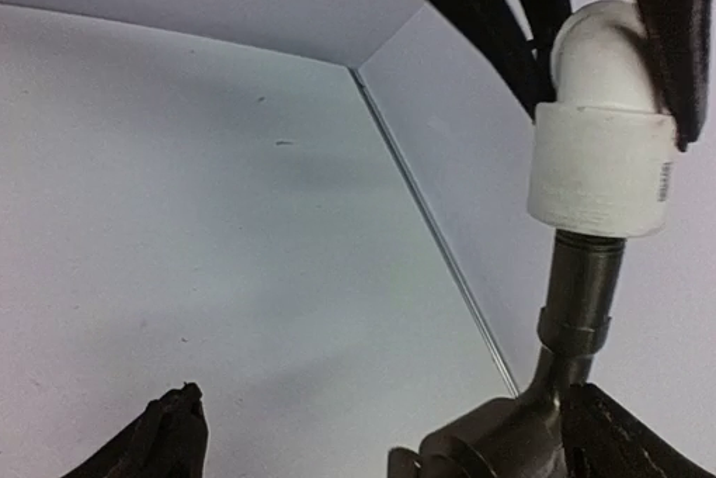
Q1. Which way should the gripper move sideways to back away from the dark spout at (580, 301), left or right, from the camera's view? Format: JSON
A1. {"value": "left"}

Q2. Suppose the image is cut down the middle and the two halves trade places. Would the white fitting at (601, 168) then sit in the left-hand half? Format: JSON
A2. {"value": "yes"}

Q3. Turning the photo upside down by spinning it 180 degrees, on which side would the dark spout at (580, 301) appear, left or right? Format: JSON
A3. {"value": "left"}

